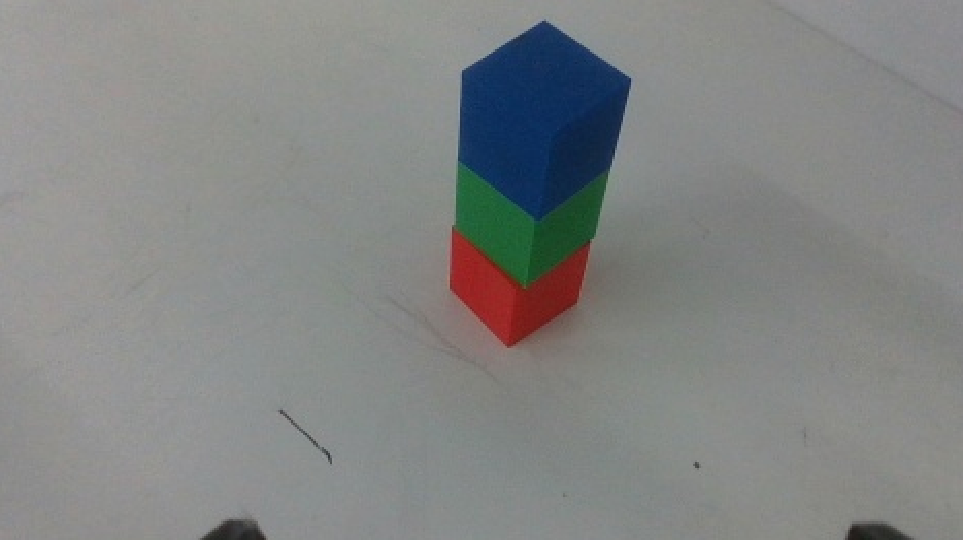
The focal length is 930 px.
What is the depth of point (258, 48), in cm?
59.9
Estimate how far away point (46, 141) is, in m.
0.538
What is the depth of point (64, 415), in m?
0.441
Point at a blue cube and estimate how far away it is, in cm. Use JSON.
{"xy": [545, 91], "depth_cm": 36.9}
